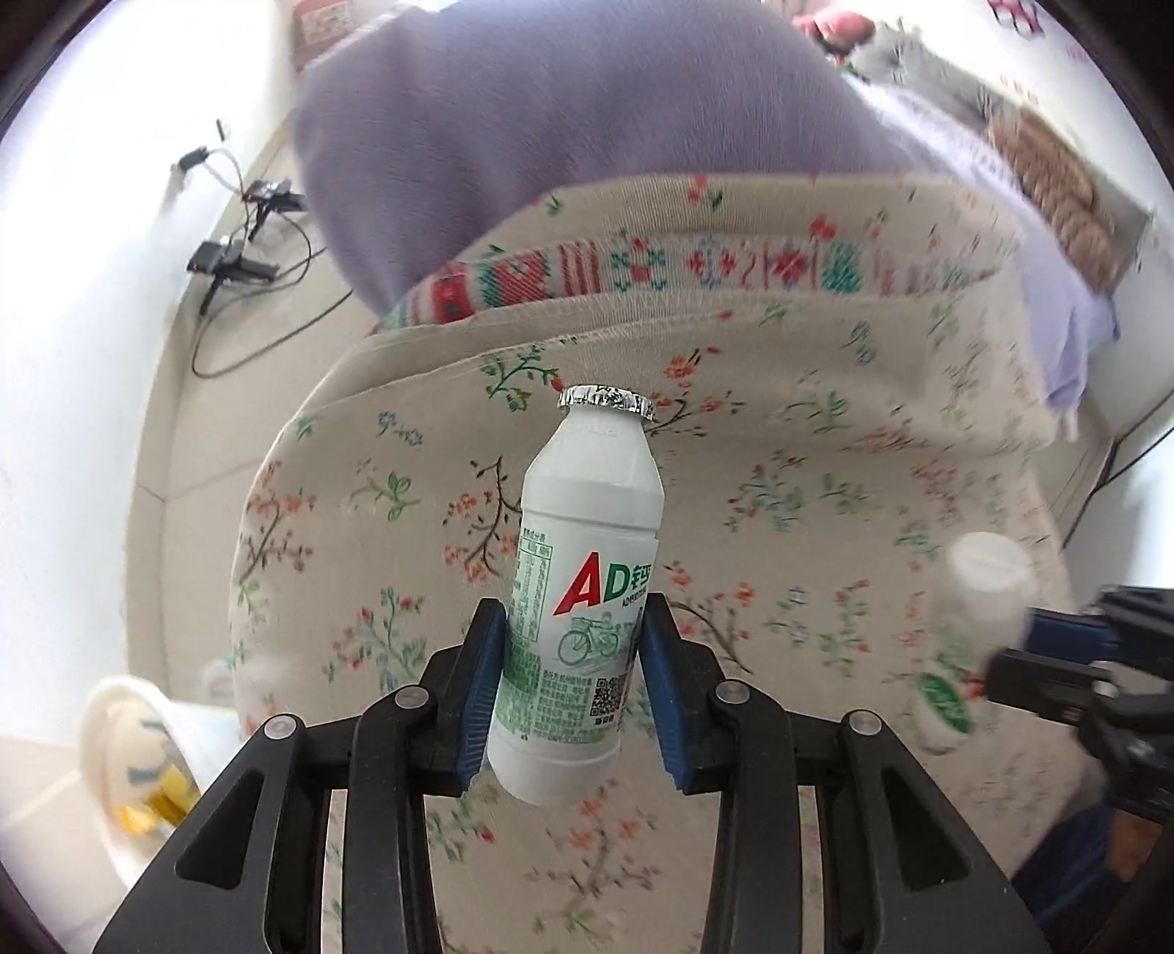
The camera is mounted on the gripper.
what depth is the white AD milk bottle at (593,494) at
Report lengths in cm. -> It's about 9.8 cm away.
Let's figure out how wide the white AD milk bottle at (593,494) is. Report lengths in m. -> Around 0.032 m, I'd say.
